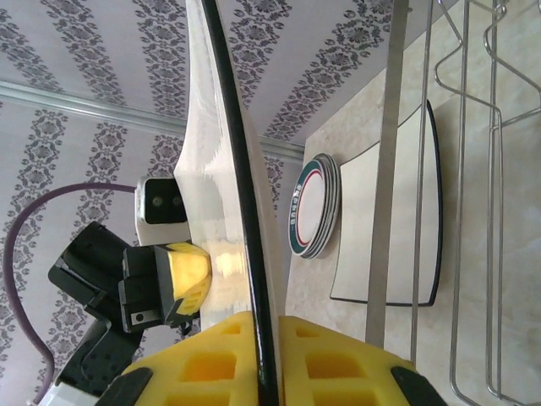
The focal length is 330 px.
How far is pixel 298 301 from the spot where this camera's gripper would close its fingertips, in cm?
62.9

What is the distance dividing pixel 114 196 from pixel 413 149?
0.665 meters

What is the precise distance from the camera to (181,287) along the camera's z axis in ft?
0.746

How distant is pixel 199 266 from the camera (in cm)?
22.9

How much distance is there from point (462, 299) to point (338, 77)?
1.309 feet

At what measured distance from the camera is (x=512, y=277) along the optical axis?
0.251 m

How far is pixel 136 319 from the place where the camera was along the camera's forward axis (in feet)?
0.864

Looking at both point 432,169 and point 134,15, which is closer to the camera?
point 432,169

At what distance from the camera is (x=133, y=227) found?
78.6cm

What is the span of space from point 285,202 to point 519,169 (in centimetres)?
64.4

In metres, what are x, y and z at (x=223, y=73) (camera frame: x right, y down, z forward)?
(-0.011, -0.032, 0.080)

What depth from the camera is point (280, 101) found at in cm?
66.0

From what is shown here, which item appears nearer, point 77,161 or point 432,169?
point 432,169

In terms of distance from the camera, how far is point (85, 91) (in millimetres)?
735

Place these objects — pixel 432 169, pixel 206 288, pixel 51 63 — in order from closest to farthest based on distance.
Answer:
pixel 206 288
pixel 432 169
pixel 51 63

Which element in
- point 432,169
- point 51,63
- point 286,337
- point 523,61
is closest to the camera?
point 286,337

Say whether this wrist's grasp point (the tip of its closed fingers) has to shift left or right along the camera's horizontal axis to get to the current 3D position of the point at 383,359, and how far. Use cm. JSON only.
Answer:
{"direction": "right", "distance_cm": 2.2}

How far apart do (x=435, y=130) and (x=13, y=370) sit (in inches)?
35.47

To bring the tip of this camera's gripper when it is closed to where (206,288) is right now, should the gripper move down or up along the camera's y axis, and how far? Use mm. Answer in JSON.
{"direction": "down", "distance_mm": 23}

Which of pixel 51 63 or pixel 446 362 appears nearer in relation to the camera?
pixel 446 362

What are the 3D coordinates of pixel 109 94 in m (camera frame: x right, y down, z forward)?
(-0.358, -0.250, 0.733)

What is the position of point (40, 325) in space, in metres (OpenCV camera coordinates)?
(-0.499, 0.257, 0.714)

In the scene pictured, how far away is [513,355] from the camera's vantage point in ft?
0.789

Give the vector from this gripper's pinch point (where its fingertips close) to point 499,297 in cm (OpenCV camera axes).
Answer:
(17.8, 3.6, 16.4)

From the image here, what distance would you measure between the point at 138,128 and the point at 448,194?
719 mm

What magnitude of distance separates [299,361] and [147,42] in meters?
0.590

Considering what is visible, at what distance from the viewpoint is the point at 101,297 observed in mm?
334
